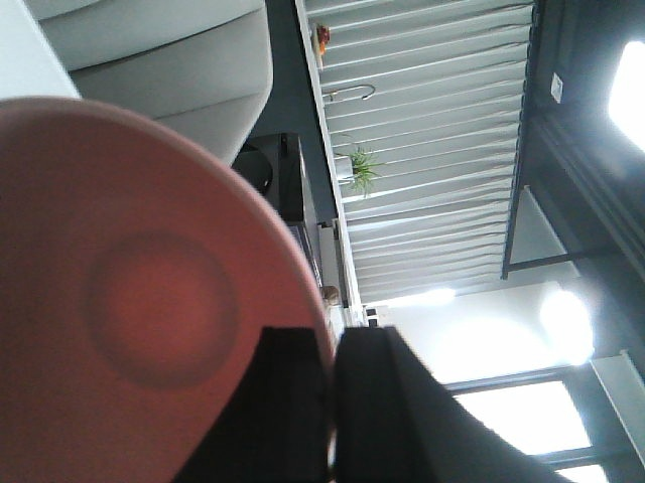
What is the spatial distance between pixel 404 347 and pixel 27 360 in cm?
12.0

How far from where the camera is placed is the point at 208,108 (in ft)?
3.313

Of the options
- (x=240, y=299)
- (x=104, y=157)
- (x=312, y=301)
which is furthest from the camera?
(x=240, y=299)

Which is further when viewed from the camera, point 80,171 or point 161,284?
point 161,284

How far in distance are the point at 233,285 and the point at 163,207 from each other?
32mm

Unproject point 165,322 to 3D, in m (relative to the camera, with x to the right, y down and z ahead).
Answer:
(-0.050, 0.030, 0.162)

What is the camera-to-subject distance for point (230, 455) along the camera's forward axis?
0.072 meters

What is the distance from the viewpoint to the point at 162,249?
0.156m

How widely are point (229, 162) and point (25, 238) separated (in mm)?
893

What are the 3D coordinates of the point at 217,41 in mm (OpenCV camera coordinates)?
(-200, -366, 971)

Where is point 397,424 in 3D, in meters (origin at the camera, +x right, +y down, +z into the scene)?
(0.013, 0.032, 0.081)

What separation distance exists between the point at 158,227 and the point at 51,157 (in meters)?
0.036

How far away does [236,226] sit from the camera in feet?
0.467

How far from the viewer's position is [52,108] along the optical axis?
0.113 metres

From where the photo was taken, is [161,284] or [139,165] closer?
[139,165]

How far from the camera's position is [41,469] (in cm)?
14.5

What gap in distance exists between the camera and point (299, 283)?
0.350 feet

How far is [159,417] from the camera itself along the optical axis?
0.526 ft

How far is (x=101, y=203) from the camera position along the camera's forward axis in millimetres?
146

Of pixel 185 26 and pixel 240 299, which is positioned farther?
pixel 185 26

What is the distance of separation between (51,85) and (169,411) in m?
0.412

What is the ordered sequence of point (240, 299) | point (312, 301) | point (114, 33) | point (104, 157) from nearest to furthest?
point (312, 301) → point (104, 157) → point (240, 299) → point (114, 33)
